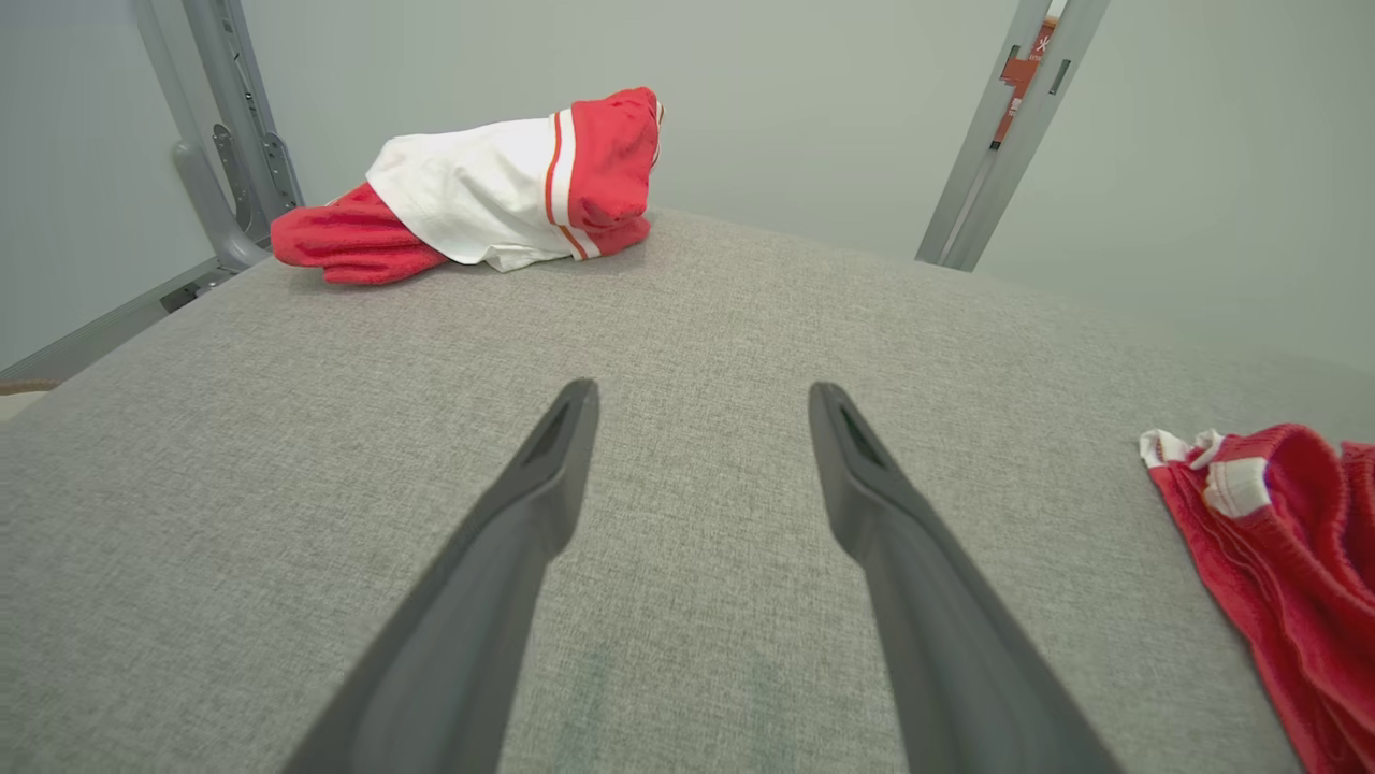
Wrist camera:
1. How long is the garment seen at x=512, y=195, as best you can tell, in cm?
21.8 centimeters
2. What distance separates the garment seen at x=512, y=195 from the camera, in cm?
28.9 centimeters
